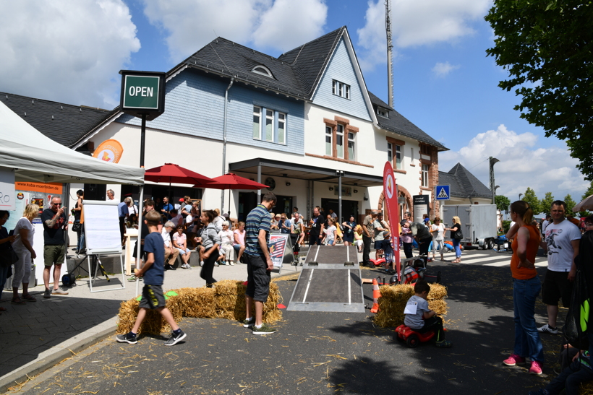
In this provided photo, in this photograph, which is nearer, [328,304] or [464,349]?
[464,349]

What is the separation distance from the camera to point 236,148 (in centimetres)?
1838

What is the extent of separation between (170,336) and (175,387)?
5.83ft

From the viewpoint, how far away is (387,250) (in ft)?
42.1

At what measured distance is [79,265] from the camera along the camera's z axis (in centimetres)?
940

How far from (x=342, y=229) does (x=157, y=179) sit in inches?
333

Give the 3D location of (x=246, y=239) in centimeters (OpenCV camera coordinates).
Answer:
(-73, 62, 589)

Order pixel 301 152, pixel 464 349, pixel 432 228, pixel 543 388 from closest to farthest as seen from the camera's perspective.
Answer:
pixel 543 388
pixel 464 349
pixel 432 228
pixel 301 152

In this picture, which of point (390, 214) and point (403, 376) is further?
point (390, 214)

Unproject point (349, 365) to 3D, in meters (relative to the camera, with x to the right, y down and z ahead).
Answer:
(0.59, 1.88, 4.45)

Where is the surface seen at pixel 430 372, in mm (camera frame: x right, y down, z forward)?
(1429, 1872, 4242)

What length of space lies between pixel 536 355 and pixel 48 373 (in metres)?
5.18

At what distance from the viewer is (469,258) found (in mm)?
17266

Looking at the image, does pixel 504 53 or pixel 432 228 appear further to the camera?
pixel 432 228

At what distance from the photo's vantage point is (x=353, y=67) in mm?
25234

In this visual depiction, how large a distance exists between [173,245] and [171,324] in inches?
282

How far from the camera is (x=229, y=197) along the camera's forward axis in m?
17.3

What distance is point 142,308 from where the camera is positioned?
5.16 metres

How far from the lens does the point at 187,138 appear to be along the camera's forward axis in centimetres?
1672

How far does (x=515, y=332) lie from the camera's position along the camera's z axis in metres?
4.48

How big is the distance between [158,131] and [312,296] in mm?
11022

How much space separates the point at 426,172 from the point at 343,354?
1092 inches

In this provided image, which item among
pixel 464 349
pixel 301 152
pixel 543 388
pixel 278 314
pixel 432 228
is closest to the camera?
pixel 543 388
